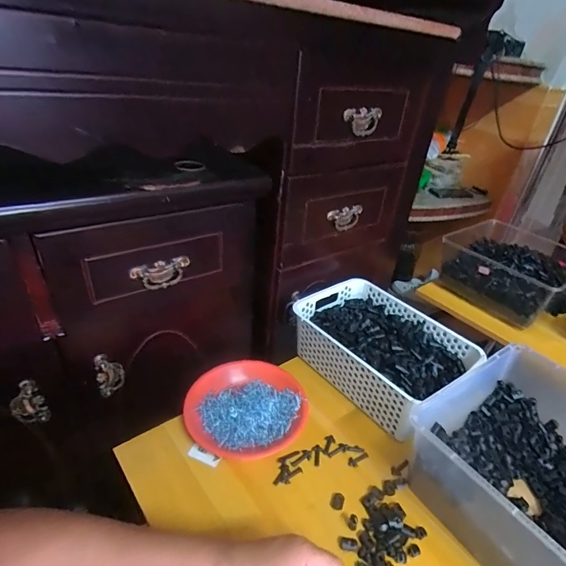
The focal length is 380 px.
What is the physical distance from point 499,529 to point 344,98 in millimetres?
622

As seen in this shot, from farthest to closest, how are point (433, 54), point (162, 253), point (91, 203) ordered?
1. point (433, 54)
2. point (162, 253)
3. point (91, 203)

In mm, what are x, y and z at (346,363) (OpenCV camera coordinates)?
(109, 135, 628)

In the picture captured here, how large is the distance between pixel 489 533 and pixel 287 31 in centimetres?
67.2

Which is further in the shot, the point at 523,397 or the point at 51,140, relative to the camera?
the point at 523,397

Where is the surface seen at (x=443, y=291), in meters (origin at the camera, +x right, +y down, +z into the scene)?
(0.432, 0.023, 0.991)

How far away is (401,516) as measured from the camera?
49.3cm

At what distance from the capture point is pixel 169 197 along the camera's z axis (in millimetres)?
532

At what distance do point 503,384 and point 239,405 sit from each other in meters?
0.448

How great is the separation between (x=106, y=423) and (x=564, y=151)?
8.789ft

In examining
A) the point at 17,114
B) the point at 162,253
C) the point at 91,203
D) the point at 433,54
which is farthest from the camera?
the point at 433,54

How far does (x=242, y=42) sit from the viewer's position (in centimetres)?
48.6

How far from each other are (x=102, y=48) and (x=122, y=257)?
9.82 inches

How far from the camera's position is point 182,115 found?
0.476 metres

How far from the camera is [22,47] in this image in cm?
37.3

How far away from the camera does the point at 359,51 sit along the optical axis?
59.0cm

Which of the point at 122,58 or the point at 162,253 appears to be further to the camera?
the point at 162,253

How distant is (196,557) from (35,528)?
0.157m

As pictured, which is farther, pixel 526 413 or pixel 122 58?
pixel 526 413

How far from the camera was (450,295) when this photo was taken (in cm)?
98.6

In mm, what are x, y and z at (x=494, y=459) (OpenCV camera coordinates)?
(326, 271, 554)

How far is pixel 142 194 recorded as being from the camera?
511 mm

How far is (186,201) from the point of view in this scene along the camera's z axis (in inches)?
21.81
